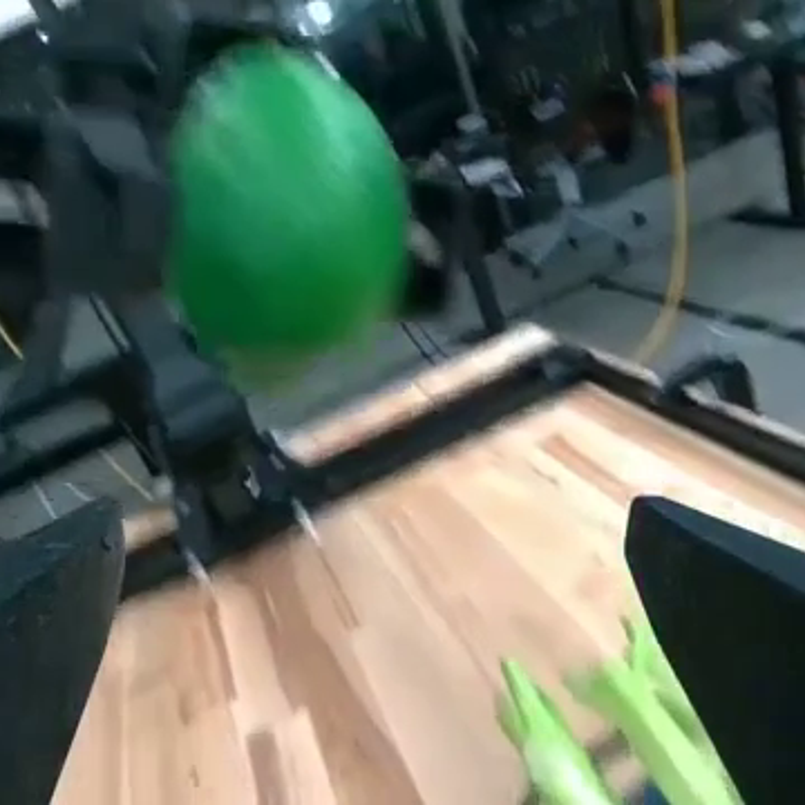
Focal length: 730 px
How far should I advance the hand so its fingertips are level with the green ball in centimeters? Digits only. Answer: 8.2
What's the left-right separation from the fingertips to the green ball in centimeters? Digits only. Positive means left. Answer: +1.7
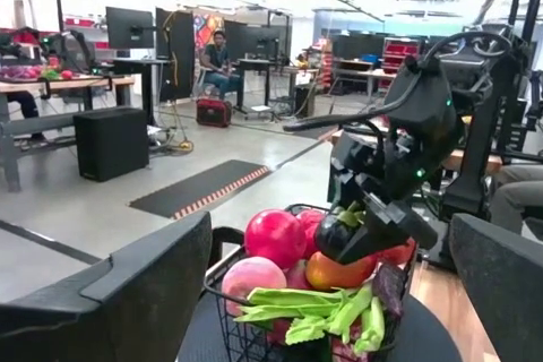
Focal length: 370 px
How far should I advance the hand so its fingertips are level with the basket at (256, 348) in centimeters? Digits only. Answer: 27.5
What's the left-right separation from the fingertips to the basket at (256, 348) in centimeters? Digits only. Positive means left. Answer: +7.6
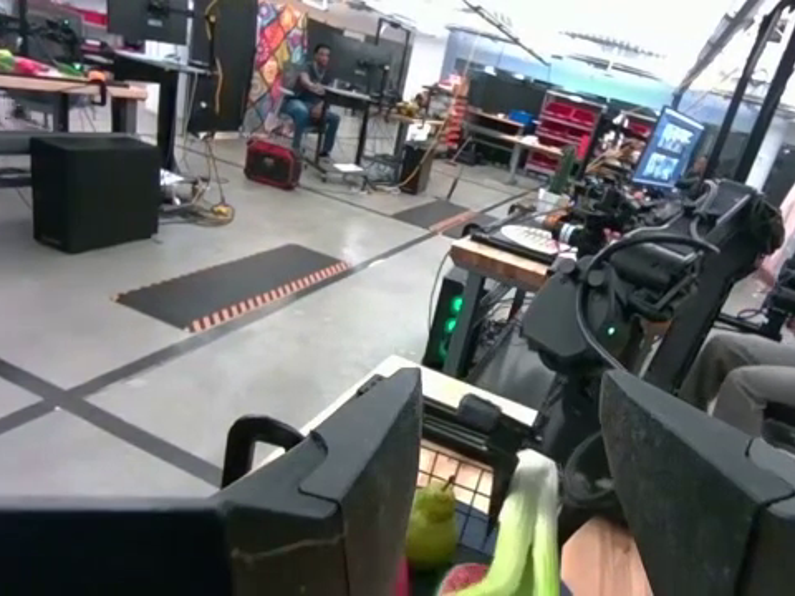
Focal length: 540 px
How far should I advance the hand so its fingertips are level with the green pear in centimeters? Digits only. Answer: 30.6
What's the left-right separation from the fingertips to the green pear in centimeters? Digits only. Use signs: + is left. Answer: +4.8
